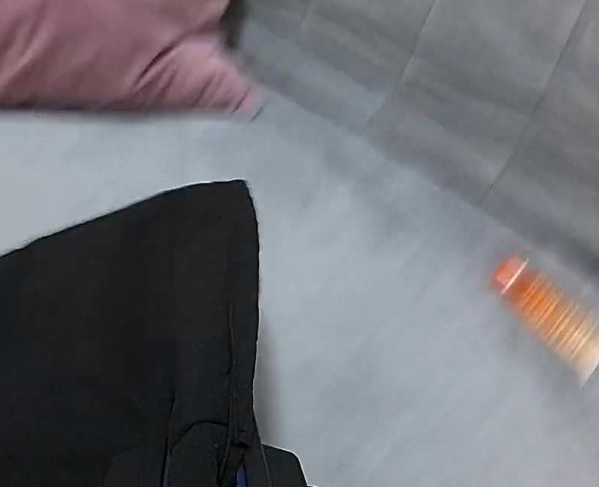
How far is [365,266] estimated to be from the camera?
30.4cm

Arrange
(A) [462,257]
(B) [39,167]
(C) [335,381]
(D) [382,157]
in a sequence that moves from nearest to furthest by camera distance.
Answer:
(C) [335,381] → (B) [39,167] → (A) [462,257] → (D) [382,157]

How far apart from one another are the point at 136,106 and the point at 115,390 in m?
0.29

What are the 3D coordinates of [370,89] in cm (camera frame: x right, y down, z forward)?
(8.0, -16.4, 47.7)

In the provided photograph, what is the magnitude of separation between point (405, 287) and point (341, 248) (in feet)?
0.16

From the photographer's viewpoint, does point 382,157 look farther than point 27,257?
Yes

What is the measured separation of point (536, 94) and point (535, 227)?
13.4 cm

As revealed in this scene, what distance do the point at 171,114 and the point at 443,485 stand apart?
35.4 cm

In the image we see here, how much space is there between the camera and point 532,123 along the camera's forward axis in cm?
42.3

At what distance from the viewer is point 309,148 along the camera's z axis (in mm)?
430

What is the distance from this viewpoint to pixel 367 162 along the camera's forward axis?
44.6 cm

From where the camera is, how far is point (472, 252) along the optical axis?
38.3cm

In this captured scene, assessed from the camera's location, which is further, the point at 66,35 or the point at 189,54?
the point at 189,54

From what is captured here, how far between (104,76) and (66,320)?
0.25m

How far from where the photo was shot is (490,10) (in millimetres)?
419

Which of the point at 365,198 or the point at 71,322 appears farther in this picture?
the point at 365,198

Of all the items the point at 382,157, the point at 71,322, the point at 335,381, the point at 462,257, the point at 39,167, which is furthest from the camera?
the point at 382,157

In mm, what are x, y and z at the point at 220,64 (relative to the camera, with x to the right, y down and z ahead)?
(-71, -176, 428)

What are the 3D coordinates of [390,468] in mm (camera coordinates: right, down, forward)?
(44, 96, 185)

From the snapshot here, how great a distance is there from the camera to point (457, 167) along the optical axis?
45.8cm

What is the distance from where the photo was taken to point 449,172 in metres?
0.46

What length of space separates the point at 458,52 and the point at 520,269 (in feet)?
0.75

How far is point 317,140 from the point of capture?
1.479ft
